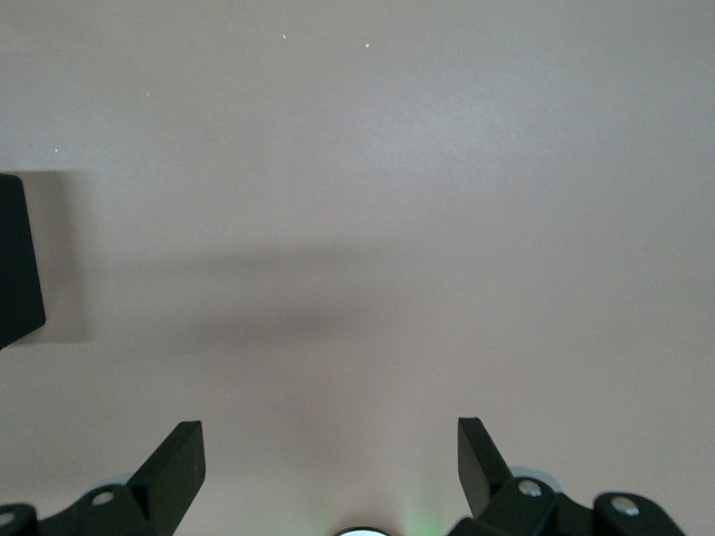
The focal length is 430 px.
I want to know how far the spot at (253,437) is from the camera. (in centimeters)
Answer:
Approx. 67cm.
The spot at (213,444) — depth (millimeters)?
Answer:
Approx. 677mm.
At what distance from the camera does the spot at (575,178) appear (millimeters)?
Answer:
Approx. 578mm.
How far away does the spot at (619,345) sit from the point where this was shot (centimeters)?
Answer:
Approx. 62cm.
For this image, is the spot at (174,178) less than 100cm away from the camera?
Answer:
Yes.
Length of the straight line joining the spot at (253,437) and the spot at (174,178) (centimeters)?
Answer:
Approx. 41cm.
